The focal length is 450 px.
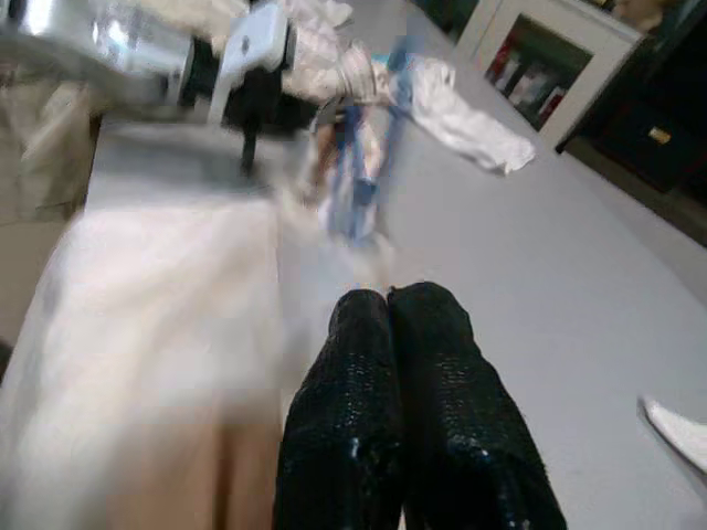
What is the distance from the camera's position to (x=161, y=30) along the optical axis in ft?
1.01

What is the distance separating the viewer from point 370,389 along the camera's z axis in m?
0.06

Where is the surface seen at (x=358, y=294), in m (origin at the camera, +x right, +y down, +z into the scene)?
(0.002, 0.007, 0.087)

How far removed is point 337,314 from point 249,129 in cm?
30.0

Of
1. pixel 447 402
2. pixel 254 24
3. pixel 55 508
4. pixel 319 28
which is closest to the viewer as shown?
pixel 447 402

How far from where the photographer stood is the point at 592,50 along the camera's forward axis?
3.854 ft

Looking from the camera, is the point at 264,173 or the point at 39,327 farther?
the point at 264,173

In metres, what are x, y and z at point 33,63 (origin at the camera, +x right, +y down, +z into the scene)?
(-0.202, -0.125, 0.288)

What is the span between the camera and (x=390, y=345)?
7.4 centimetres

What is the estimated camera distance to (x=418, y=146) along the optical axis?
62.0cm

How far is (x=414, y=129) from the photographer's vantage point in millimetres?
653

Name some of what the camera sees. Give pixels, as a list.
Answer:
- blue hanger (359,166)

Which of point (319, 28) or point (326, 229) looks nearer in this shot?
point (326, 229)

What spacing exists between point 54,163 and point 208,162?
0.12 meters

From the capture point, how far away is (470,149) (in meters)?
0.66

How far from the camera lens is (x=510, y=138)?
72.4cm

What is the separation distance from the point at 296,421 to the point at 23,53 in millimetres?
327

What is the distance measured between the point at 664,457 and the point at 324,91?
44.5 cm
